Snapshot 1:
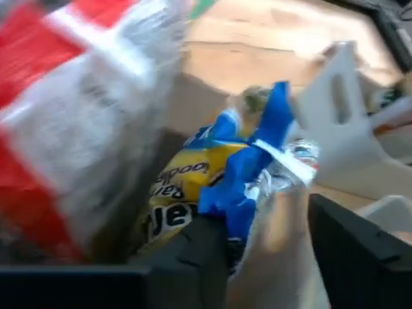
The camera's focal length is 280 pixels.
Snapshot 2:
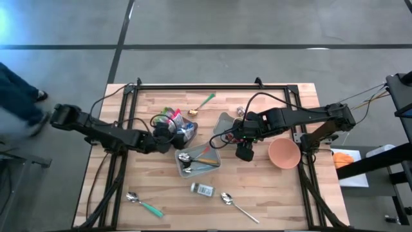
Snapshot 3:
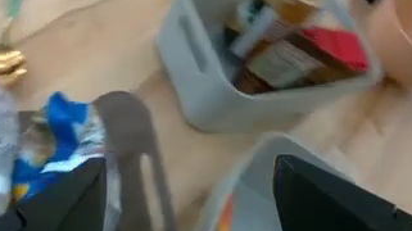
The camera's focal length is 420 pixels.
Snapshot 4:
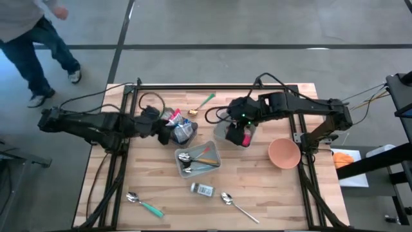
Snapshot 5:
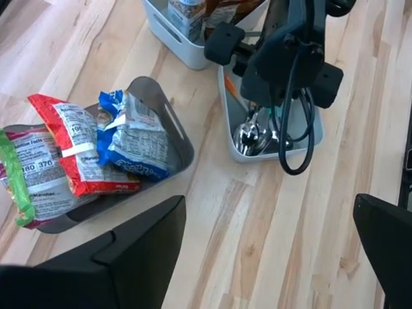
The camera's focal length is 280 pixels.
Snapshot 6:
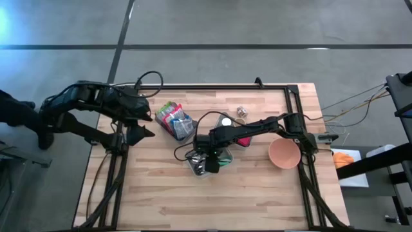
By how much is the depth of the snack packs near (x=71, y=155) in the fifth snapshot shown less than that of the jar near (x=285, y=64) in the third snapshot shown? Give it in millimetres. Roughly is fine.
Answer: 83 millimeters
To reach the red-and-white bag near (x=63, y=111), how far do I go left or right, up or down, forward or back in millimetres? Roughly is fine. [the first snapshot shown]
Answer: left by 55 millimeters, up by 43 millimeters, back by 29 millimeters
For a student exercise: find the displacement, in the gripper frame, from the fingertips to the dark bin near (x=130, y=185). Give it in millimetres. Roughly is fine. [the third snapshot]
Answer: left by 27 millimeters, down by 103 millimeters, forward by 161 millimeters
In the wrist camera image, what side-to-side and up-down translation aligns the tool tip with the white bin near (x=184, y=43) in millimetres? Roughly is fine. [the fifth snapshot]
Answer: left by 103 millimeters, up by 74 millimeters
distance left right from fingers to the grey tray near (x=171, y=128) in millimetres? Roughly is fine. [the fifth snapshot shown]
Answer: left by 120 millimeters
